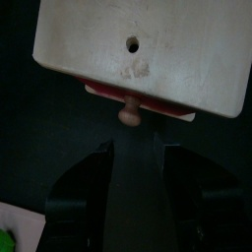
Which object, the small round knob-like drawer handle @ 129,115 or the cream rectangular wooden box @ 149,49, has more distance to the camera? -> the small round knob-like drawer handle
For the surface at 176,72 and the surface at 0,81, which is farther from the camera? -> the surface at 0,81
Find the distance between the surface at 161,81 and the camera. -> 10.1 centimetres
